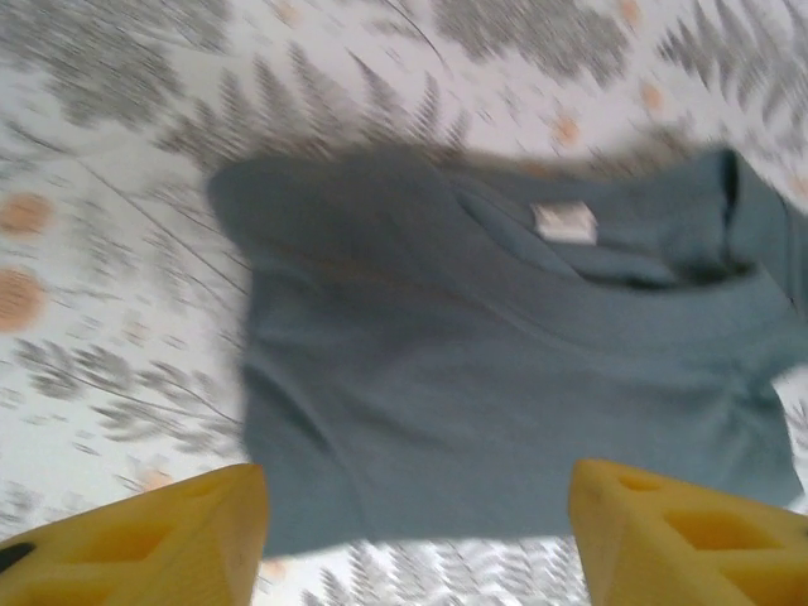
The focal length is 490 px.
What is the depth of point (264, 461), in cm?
18.8
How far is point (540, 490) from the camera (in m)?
0.20
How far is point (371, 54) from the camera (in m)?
0.26
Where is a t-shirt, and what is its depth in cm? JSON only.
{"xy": [456, 340], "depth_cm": 19.0}
